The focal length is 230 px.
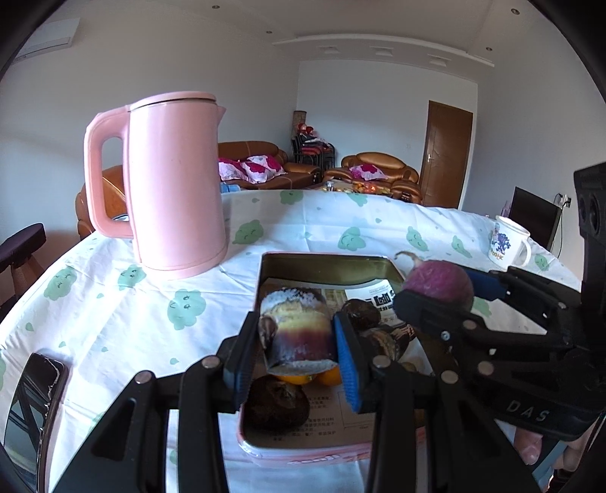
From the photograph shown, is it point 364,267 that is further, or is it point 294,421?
point 364,267

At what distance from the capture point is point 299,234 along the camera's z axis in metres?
0.390

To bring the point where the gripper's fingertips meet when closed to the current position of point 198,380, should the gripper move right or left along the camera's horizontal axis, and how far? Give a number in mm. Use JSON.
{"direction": "left", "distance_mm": 33}

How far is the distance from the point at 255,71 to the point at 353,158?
221.6 centimetres

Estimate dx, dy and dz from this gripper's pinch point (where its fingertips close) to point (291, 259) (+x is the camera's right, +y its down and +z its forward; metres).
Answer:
(-0.006, -0.035, 0.127)

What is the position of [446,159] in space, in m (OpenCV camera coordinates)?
(2.689, -1.791, 3.229)

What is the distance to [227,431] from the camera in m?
0.122

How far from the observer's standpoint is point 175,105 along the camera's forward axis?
0.605 ft

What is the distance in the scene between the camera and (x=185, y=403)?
54 millimetres

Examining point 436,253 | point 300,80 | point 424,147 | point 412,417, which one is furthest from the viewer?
point 300,80

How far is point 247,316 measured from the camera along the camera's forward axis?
0.358 feet

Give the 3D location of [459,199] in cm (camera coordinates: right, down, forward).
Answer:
(300.9, -111.1, 340.0)

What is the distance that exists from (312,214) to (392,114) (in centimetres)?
420.7

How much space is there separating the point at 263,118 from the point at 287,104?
0.842 meters

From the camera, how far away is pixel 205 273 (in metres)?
0.284

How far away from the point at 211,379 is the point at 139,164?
0.249 meters

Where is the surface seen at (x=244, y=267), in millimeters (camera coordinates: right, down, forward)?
(-69, 11, 303)

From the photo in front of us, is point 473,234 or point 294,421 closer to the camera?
point 294,421

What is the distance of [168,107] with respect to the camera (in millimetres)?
181

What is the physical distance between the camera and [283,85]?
341.1cm

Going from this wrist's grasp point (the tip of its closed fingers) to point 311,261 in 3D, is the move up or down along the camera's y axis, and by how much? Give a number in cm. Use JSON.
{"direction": "up", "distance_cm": 3.2}

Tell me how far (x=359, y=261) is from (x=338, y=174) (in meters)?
3.344

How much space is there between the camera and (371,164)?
3.472m

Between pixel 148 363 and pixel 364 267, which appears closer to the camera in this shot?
pixel 148 363

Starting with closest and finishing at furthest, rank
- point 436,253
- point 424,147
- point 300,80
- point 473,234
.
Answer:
point 436,253
point 473,234
point 424,147
point 300,80

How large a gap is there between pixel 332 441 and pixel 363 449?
0.042m

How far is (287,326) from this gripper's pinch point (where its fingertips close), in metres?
0.032
